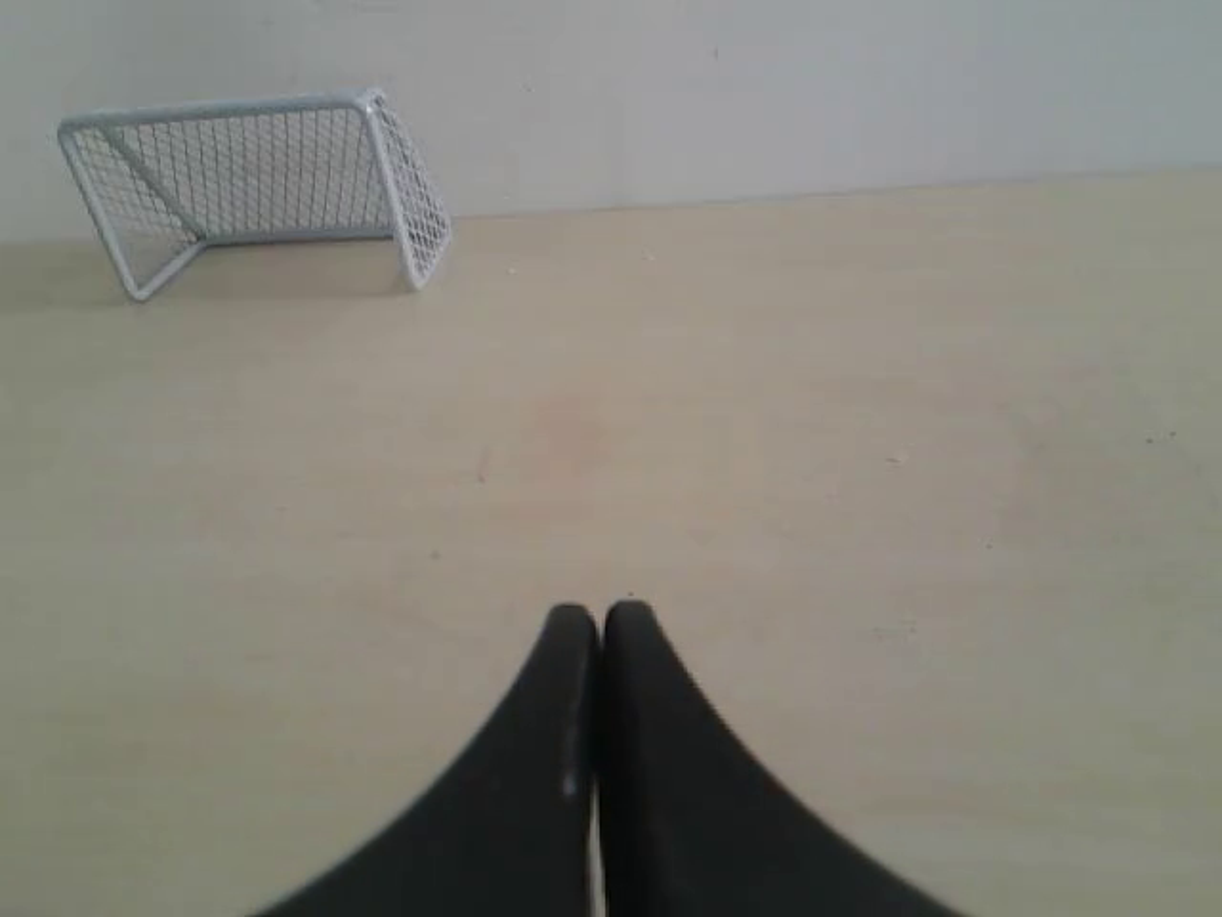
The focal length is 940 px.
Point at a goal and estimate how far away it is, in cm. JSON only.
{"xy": [258, 182], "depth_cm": 62.6}
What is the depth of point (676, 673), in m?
0.097
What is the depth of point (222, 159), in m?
0.612
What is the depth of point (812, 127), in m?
0.603
